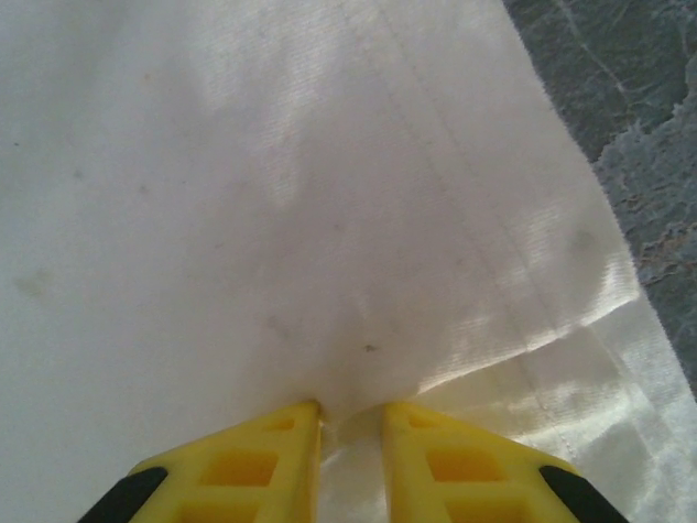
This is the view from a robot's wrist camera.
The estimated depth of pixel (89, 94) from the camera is 9.0cm.
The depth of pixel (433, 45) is 8.3cm.
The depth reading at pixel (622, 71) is 8.1cm.
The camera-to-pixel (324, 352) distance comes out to 9.3cm.
